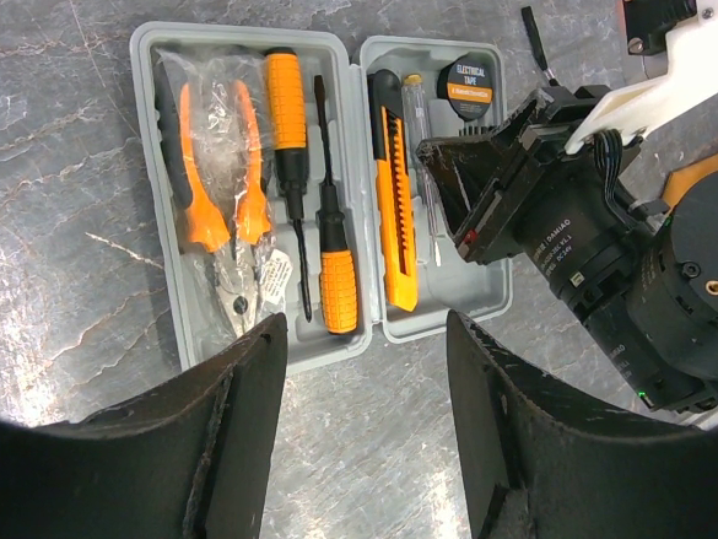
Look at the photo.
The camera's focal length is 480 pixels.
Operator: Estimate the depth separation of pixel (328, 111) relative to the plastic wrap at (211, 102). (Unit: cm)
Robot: 4.1 centimeters.
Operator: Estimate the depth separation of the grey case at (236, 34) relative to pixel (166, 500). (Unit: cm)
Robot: 19.4 centimeters.
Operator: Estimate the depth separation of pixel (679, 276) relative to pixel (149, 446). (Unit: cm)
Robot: 9.9 centimeters.
